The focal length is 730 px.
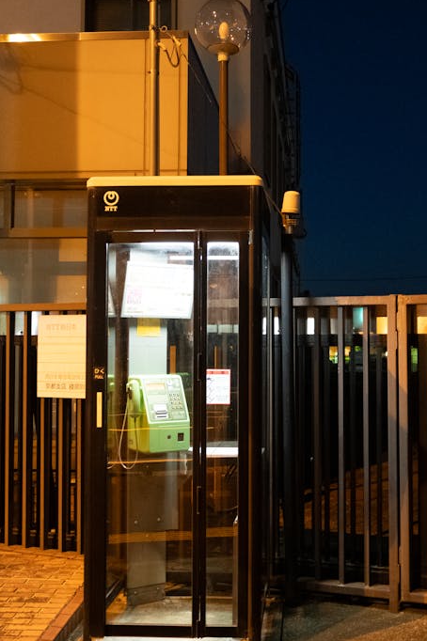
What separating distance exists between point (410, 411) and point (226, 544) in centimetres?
176

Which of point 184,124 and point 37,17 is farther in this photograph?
point 37,17

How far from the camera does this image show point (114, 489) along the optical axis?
4.89 meters

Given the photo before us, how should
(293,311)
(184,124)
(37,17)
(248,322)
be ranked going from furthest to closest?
(37,17) → (184,124) → (293,311) → (248,322)

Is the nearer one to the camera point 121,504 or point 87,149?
point 121,504

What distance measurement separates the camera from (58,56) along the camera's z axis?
25.7 ft

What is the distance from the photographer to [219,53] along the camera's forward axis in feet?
18.8

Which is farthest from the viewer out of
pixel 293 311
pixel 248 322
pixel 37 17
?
pixel 37 17

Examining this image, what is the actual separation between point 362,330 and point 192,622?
244 cm

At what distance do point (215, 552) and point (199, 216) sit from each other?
85.5 inches

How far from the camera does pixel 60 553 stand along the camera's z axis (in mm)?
6500

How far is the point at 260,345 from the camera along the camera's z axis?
462cm

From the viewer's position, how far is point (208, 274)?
4.78 m

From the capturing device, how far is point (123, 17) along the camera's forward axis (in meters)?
10.3

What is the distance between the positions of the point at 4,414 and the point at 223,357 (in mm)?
2895

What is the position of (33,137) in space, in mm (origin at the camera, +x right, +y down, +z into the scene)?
(-1923, -1953, 7834)

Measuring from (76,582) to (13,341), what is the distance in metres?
2.28

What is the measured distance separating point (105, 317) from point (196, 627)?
2.04 meters

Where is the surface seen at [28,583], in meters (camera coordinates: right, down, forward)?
(-1.45, 2.06, 5.69)

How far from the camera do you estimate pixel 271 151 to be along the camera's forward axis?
16071mm

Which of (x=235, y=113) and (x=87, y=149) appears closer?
(x=87, y=149)

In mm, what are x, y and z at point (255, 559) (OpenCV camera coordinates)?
(261, 1494, 4524)

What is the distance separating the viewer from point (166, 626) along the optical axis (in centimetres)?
457
